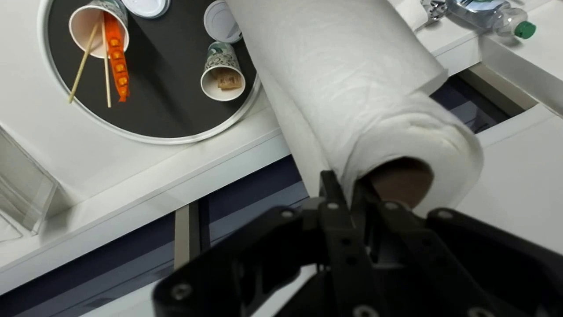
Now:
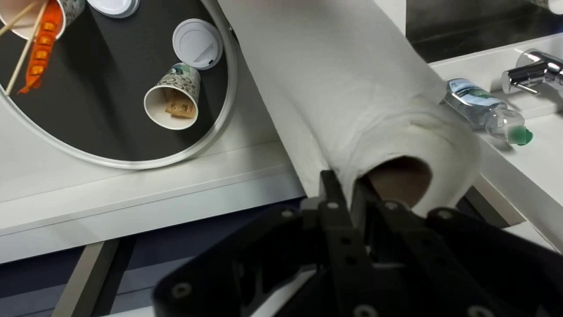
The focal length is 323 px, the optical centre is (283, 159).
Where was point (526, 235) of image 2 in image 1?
[539, 115]
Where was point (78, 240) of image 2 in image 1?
[170, 207]
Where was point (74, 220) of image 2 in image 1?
[163, 192]
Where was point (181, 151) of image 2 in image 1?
[230, 116]
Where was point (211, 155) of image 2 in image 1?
[255, 113]
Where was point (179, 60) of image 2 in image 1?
[213, 40]
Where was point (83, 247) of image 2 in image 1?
[174, 212]
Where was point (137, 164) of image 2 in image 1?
[197, 137]
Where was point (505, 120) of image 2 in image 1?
[509, 19]
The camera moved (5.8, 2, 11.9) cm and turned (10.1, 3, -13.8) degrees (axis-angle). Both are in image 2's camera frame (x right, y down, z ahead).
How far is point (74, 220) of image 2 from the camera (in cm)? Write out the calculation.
In image 1: (163, 192)
Lens distortion: small
With the camera's turn undone = (163, 192) rotated by (-10.1, -3, 13.8) degrees = (128, 218)
Disparity in x = 128 - 74 = 54 px
Pixels from centre = 128 - 283 = -155 px
Depth = (focal length * move right - pixels from centre * move ahead) / disparity = (323 * 5.8 - (-155) * 11.9) / 54 = (1873.4 - (-1844.5)) / 54 = 3717.9 / 54 = 68.9 cm
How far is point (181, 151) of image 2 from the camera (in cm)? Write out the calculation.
In image 1: (230, 116)
Lens distortion: small
With the camera's turn undone = (230, 116) rotated by (-10.1, -3, 13.8) degrees = (218, 159)
Disparity in x = 218 - 181 = 37 px
Pixels from centre = 218 - 283 = -65 px
Depth = (focal length * move right - pixels from centre * move ahead) / disparity = (323 * 5.8 - (-65) * 11.9) / 37 = (1873.4 - (-773.5)) / 37 = 2646.9 / 37 = 71.5 cm
